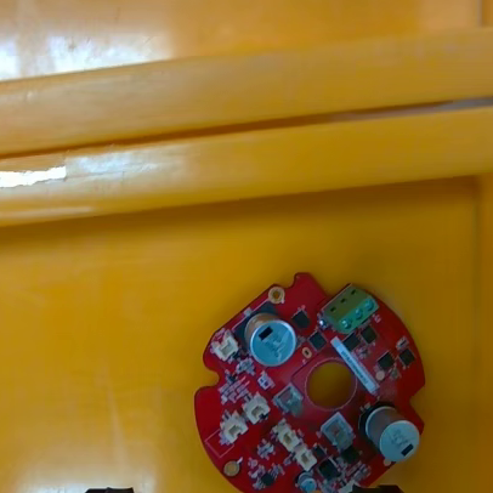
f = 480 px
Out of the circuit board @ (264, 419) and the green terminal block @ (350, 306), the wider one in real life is the circuit board.
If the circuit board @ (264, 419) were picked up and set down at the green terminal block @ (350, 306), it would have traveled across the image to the right.
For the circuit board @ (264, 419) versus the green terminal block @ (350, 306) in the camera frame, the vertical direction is down.
